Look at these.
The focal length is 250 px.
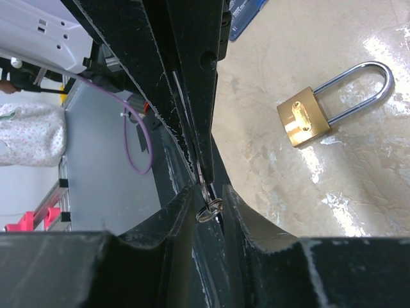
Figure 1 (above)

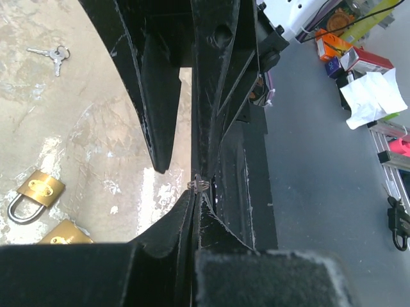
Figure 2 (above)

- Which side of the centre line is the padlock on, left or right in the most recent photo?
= left
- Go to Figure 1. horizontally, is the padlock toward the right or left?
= right
